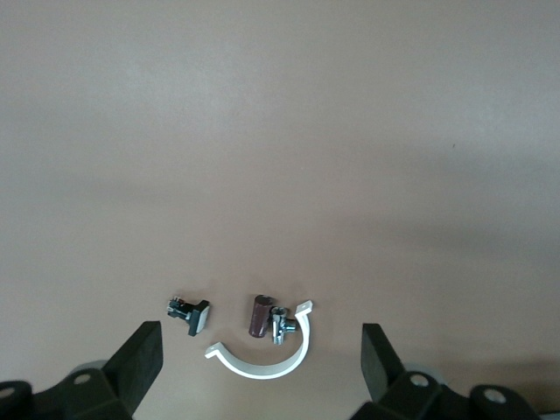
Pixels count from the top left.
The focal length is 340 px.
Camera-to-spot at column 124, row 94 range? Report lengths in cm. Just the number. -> 47.7
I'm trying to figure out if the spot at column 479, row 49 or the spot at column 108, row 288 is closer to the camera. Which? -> spot at column 479, row 49
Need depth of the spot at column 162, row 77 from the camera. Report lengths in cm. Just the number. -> 46.6
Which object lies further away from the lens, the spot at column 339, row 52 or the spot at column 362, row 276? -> spot at column 362, row 276
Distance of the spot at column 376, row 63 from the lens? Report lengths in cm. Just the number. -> 43.6
